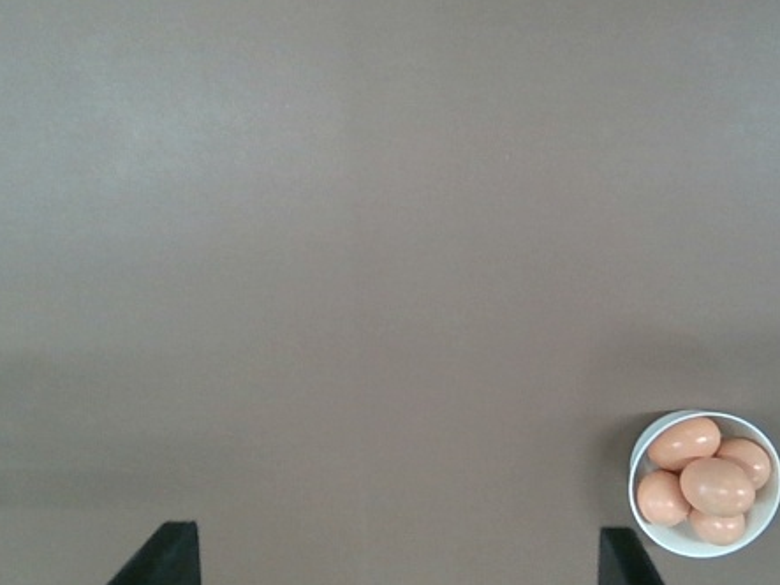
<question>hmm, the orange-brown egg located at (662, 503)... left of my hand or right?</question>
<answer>Right, I think.</answer>
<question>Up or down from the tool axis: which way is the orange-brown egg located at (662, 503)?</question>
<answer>Go down.</answer>
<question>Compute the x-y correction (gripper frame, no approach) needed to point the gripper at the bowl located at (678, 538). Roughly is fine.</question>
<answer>It's 20 cm right and 18 cm down.</answer>
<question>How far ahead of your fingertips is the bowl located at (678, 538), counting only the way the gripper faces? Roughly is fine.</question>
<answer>36 cm along the approach axis.</answer>
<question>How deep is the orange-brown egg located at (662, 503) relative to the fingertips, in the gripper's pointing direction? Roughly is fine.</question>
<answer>Roughly 35 cm.</answer>
